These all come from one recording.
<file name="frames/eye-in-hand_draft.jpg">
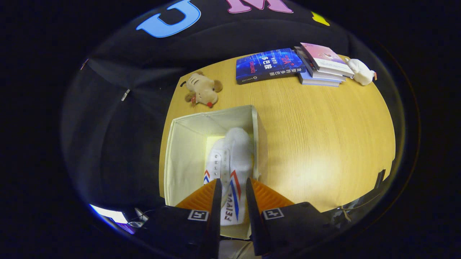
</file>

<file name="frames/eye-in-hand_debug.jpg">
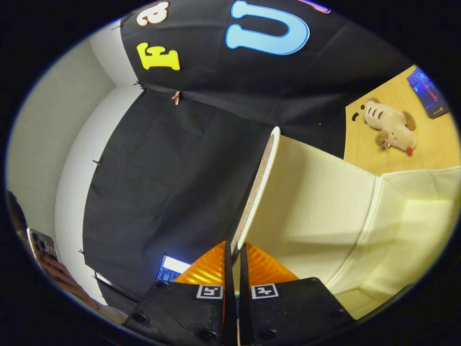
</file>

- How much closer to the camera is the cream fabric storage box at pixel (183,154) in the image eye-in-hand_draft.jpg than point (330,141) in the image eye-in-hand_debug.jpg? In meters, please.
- 0.550 meters.
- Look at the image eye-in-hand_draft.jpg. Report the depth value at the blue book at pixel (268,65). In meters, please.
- 0.356 meters.
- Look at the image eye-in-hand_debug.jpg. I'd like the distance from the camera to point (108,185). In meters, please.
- 0.866 meters.
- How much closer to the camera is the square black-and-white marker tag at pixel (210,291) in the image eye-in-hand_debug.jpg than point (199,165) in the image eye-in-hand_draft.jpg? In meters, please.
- 0.288 meters.
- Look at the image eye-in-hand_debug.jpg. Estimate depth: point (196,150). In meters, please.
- 0.945 meters.
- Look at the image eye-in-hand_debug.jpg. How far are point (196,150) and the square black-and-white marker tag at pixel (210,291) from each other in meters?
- 0.936 meters.
